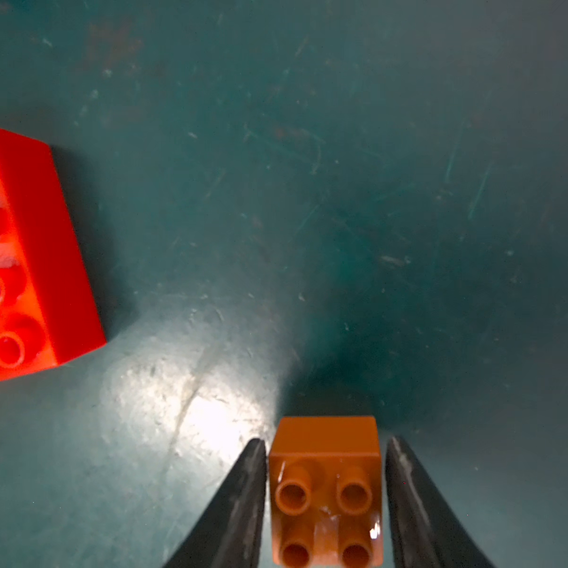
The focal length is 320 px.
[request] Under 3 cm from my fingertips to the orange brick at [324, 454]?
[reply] yes
